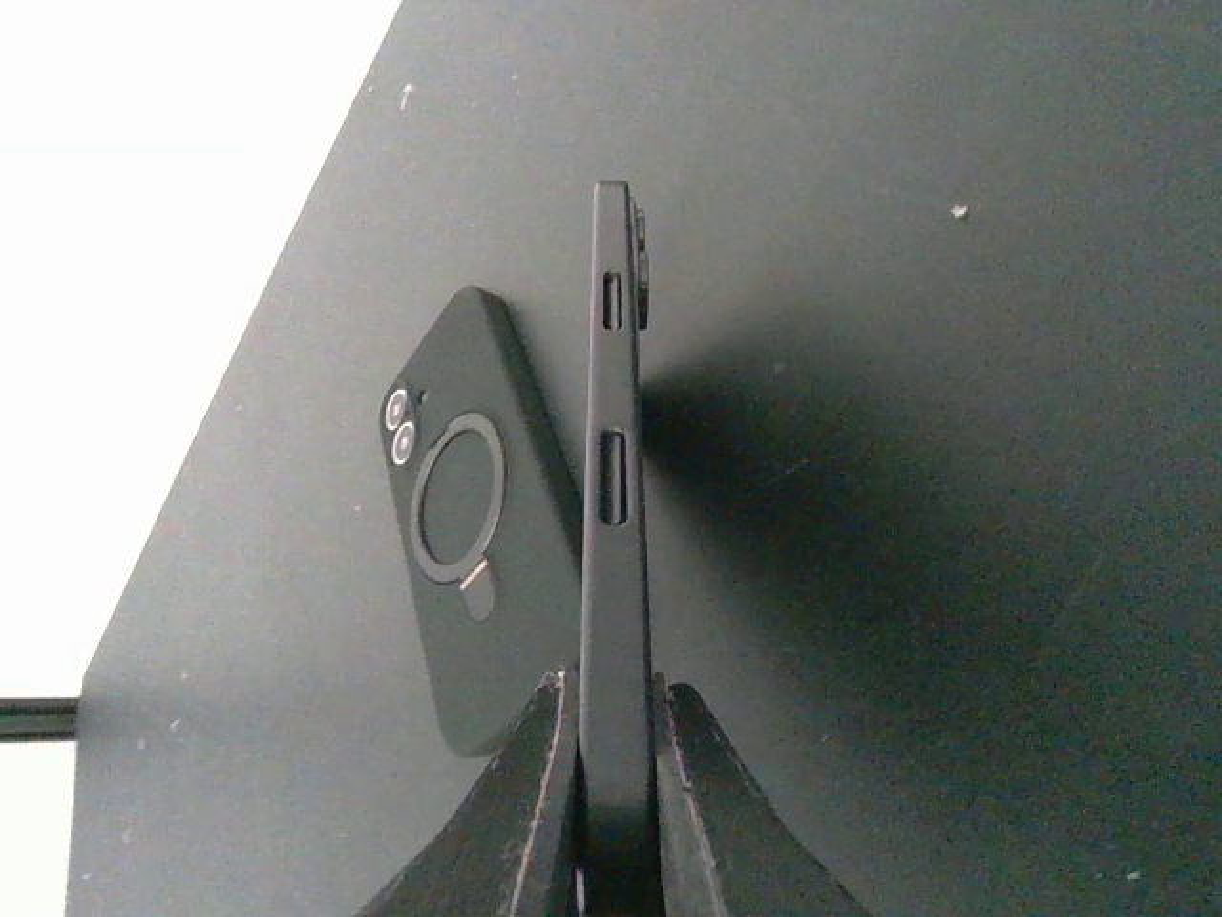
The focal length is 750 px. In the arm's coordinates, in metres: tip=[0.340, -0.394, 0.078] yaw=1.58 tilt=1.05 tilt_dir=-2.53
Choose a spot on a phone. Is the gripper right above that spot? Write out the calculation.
Phone: at (611, 535)
Going straight down, the gripper lands at: (869, 728)
Gap right in the picture ≈ 0.008 m (measured in the arm's xy plane; from this camera angle, the point appears left of the landing spot)
Gap up in the picture ≈ 0.021 m
Picture right, in the arm's axes = (cos(yaw), sin(yaw)) = (cos(1.58), sin(1.58)) = (-0.009, 1.000)
Picture up, in the arm's axes = (-sin(yaw), cos(yaw)) = (-1.000, -0.009)
Move = gap right × picture right + gap up × picture up = 0.008 × (-0.009, 1.000) + 0.021 × (-1.000, -0.009) = (-0.021, 0.008) m
Target = tip + move = (0.340, -0.394) + (-0.021, 0.008) = (0.319, -0.386) m
Length of the move = √((-0.021)² + 0.008²) = 0.022 m
Lined up (within 0.02 m)? 0.022 ≥ 0.02, so no
